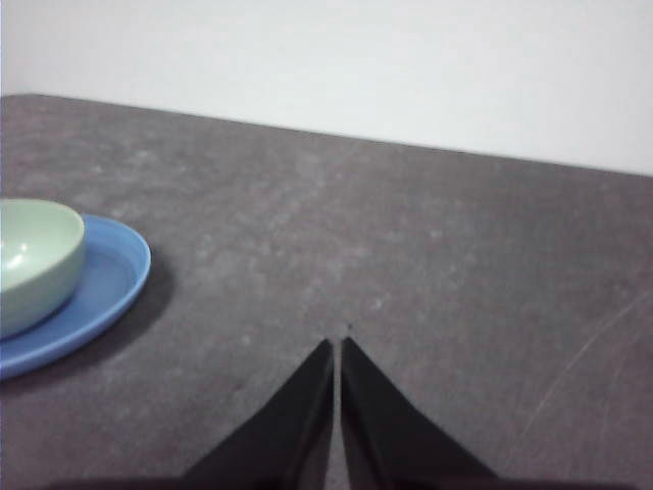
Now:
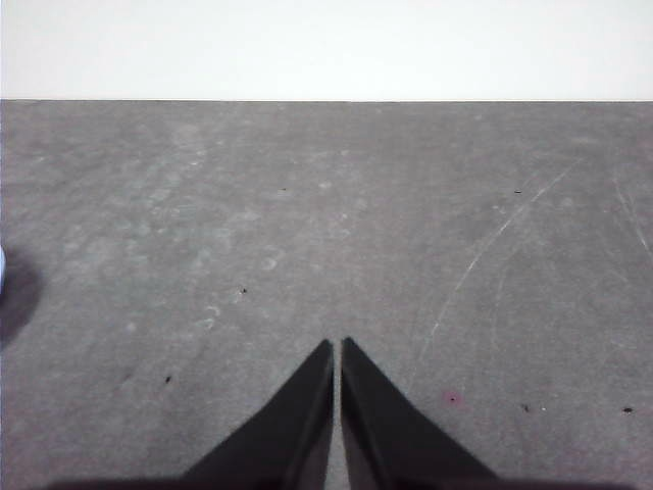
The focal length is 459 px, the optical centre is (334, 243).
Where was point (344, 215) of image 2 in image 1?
[452, 268]
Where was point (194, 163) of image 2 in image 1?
[314, 193]
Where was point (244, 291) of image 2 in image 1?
[349, 326]
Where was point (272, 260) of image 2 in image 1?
[378, 301]
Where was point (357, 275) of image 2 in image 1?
[462, 332]
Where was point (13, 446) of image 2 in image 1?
[137, 430]
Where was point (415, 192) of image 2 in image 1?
[530, 256]
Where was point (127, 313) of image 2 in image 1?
[243, 326]
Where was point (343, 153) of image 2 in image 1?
[456, 204]
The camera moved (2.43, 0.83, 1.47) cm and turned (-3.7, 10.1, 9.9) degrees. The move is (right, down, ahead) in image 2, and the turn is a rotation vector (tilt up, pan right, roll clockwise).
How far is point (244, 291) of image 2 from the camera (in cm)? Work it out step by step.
Same point in image 1: (349, 326)
Lens distortion: small
With the camera's turn undone = (349, 326) rotated by (3.7, -10.1, -9.9) degrees = (280, 299)
Disparity in x = 280 - 244 = 36 px
Pixels from centre = 280 - 334 = -54 px
Depth = (focal length × move right - pixels from centre × move ahead) / disparity = (459 × 2.43 - (-54) × 1.47) / 36 = (1115.37 - (-79.38)) / 36 = 1194.75 / 36 = 33.2 cm
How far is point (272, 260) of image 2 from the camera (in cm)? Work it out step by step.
Same point in image 1: (378, 301)
Lens distortion: small
With the camera's turn undone = (378, 301) rotated by (3.7, -10.1, -9.9) degrees = (304, 270)
Disparity in x = 304 - 272 = 32 px
Pixels from centre = 304 - 334 = -30 px
Depth = (focal length × move right - pixels from centre × move ahead) / disparity = (459 × 2.43 - (-30) × 1.47) / 32 = (1115.37 - (-44.1)) / 32 = 1159.47 / 32 = 36.2 cm
